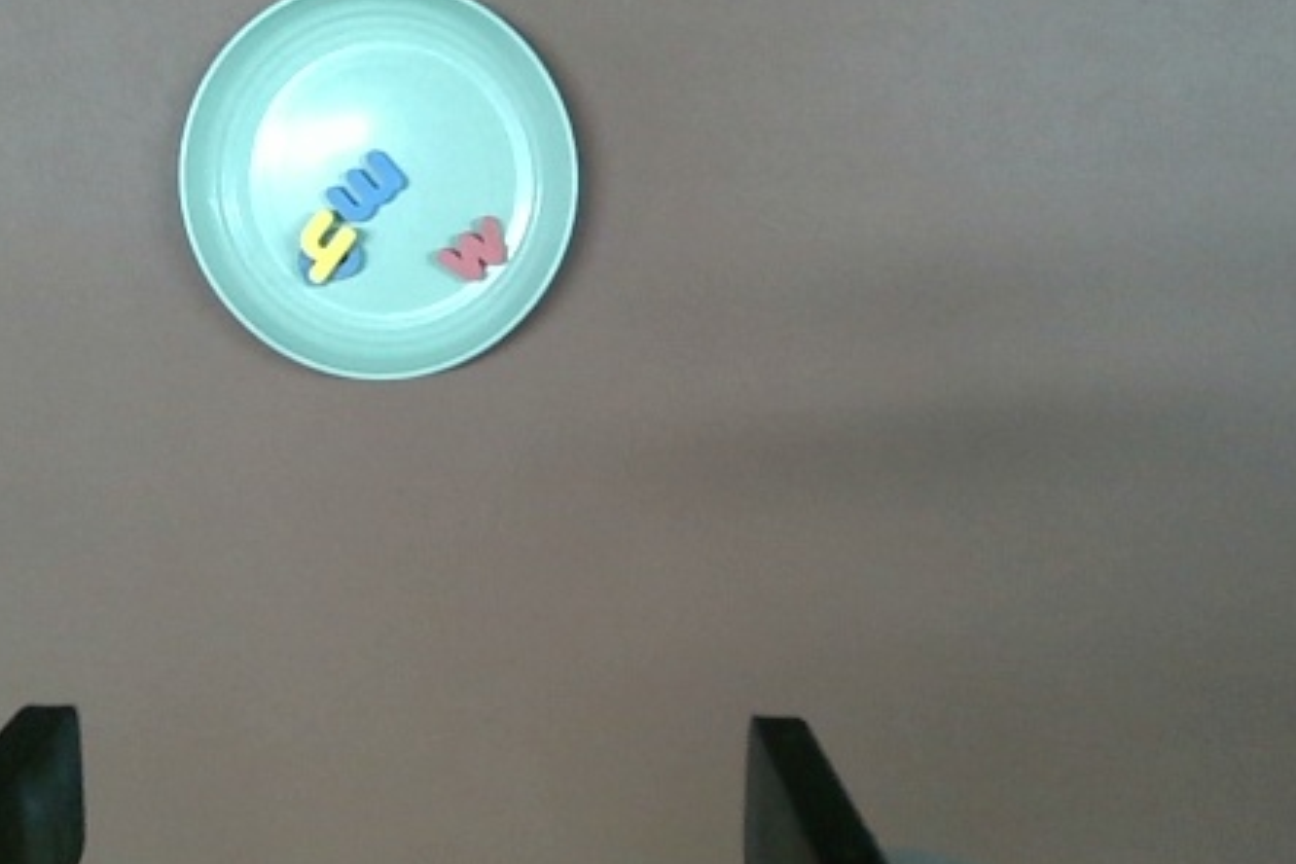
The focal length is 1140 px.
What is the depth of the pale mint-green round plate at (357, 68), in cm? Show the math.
Real size ≈ 19.8 cm
Edges: (182, 178), (576, 178)
Apparent size = 576 - 182 = 394 px
Depth = focal length · real size / apparent size = 1140 · 19.8 / 394 = 57.3 cm
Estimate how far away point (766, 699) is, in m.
0.625
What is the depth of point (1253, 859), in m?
0.632
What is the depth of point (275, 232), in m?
0.587
